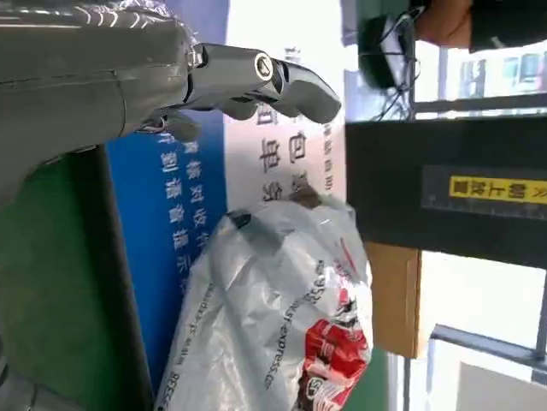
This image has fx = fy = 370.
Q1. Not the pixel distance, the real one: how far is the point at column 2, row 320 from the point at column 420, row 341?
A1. ~42.2 centimeters.

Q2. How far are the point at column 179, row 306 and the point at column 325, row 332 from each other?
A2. ~9.0 centimeters.

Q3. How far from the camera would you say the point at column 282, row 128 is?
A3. ~29.5 centimeters.

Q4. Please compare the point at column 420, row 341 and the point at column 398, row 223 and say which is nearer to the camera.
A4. The point at column 398, row 223.

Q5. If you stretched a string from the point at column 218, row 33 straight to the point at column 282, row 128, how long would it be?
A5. ~9.0 centimeters.

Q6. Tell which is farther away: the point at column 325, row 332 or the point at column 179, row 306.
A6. The point at column 179, row 306.

